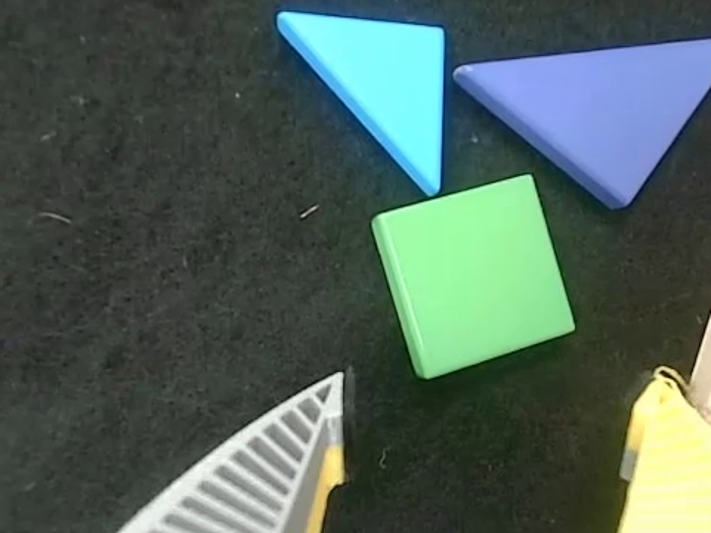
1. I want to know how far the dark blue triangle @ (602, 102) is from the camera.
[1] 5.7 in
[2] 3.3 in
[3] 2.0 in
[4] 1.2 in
[1]
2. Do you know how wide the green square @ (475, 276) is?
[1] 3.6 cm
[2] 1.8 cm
[1]
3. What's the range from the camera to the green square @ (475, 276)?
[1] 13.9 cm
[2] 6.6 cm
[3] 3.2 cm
[1]
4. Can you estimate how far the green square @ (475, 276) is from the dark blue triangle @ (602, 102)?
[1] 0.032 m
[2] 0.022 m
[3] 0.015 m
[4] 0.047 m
[4]
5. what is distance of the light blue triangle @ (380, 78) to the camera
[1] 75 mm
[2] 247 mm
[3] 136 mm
[3]
